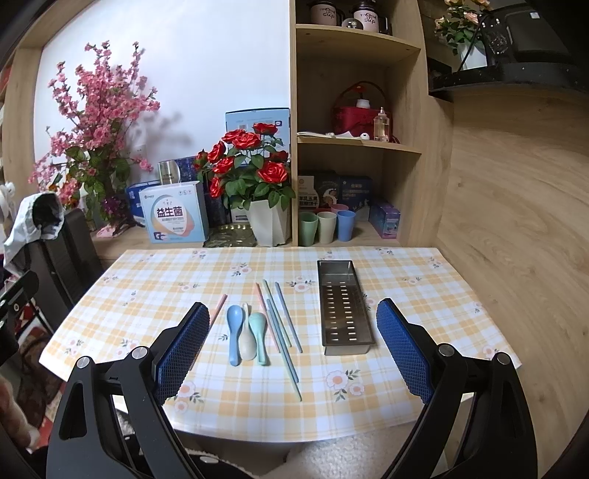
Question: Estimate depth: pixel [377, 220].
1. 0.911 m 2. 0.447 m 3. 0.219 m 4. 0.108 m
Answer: 1

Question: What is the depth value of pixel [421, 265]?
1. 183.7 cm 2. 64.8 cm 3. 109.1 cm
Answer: 2

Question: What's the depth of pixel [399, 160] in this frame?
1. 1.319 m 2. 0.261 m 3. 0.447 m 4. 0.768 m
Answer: 4

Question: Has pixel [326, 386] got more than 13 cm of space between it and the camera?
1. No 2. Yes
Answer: 2

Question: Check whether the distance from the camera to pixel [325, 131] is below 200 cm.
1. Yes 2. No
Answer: 1

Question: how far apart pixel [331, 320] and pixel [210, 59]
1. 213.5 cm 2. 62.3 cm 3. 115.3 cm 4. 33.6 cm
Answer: 3

